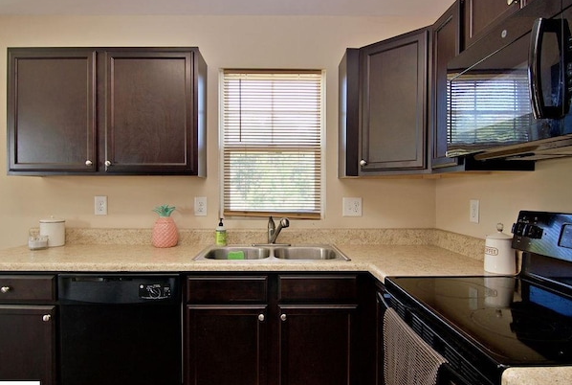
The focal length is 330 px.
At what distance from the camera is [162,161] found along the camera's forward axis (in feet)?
6.22

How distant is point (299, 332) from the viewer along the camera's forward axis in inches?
63.4

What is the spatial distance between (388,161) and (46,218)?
2.18 metres

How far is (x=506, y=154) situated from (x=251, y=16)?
1800 millimetres

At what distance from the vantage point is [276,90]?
2241 millimetres

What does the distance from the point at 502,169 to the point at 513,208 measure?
26 cm

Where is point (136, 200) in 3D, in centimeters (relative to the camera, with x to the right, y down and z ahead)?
(-100, 5, 222)

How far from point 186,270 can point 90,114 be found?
1.08m

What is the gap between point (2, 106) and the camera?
87.0 inches

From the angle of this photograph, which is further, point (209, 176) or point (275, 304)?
point (209, 176)

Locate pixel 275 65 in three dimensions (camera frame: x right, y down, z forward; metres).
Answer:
(-0.07, -0.86, 2.22)

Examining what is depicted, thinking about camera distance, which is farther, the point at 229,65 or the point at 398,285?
the point at 229,65

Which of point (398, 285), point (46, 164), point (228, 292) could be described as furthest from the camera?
point (46, 164)

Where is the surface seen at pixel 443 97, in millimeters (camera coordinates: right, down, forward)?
(715, -432, 1480)

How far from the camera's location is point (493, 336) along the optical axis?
83 centimetres

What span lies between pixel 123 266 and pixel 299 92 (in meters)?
1.51

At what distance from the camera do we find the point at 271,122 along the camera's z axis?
2253 millimetres

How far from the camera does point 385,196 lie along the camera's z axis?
224cm

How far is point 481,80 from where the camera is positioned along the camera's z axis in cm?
109

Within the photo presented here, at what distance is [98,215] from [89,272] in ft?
2.37

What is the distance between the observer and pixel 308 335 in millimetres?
1610

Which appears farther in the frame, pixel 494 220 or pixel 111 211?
pixel 111 211

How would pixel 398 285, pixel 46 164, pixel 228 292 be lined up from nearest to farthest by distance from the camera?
pixel 398 285 → pixel 228 292 → pixel 46 164
